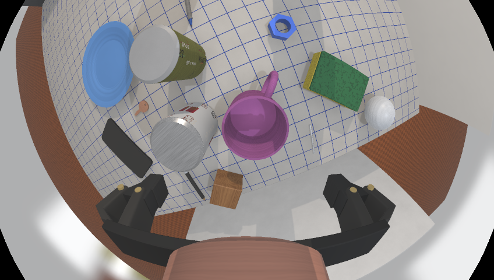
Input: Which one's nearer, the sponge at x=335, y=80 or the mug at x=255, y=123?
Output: the sponge
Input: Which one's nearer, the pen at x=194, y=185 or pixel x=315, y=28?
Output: pixel x=315, y=28
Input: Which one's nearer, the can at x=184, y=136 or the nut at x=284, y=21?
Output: the can
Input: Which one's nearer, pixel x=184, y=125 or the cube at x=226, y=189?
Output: pixel x=184, y=125
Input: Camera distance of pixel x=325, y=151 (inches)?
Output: 12.1 in
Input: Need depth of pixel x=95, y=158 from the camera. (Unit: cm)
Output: 32.0 cm
